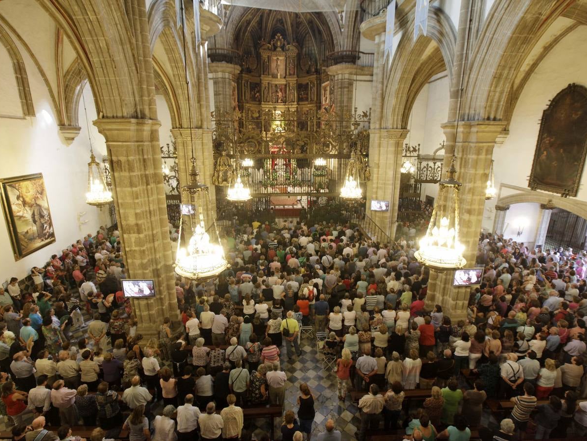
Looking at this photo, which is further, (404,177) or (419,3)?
(404,177)

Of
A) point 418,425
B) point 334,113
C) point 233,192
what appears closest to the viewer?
point 418,425

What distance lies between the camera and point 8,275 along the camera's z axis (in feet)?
30.2

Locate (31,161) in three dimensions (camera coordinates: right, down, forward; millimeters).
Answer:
(-7997, -1782, 10423)

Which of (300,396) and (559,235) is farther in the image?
(559,235)

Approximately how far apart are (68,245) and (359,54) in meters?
15.7

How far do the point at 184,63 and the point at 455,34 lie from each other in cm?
695

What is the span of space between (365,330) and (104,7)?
676cm

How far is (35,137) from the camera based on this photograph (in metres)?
10.7

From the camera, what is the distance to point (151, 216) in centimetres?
664

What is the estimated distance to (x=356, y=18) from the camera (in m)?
17.0

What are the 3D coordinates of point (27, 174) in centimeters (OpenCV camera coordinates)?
(-794, -138, 1022)

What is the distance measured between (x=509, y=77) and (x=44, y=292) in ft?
35.8

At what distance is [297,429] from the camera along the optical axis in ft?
15.5

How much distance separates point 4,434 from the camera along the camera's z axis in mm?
4614

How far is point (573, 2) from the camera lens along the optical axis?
19.7 ft

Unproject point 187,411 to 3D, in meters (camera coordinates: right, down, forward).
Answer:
(-1.42, 2.55, 4.57)

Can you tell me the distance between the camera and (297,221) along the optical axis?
15477 millimetres

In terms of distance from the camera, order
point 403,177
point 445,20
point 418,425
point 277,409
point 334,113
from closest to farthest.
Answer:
point 418,425
point 277,409
point 445,20
point 334,113
point 403,177

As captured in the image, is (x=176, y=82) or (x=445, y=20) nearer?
(x=445, y=20)

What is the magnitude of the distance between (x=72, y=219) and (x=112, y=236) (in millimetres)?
1690

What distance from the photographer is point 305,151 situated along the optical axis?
59.9 feet

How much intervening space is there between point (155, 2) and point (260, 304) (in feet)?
21.1
